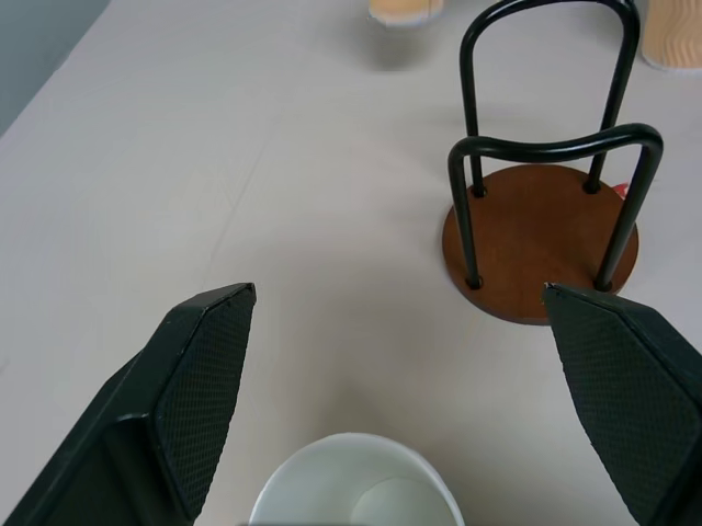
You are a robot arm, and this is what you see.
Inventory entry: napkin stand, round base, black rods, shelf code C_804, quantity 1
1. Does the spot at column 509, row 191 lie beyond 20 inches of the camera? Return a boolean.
False
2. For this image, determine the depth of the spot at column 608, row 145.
5.2 inches.
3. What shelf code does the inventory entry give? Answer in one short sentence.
The shelf code is C_804.
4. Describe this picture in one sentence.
A gripper's two dark jaws are over a pale surface that has a white cup, a stand with a round brown base and bent black rods, and some partly visible light wood-coloured objects at the top edge.
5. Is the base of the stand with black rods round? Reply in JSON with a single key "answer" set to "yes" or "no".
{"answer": "yes"}
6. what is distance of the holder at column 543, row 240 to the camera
Roughly 9.8 inches from the viewpoint.
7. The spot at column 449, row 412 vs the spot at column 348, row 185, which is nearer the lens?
Should be the spot at column 449, row 412.
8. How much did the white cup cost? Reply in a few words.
Can't tell from the photo.
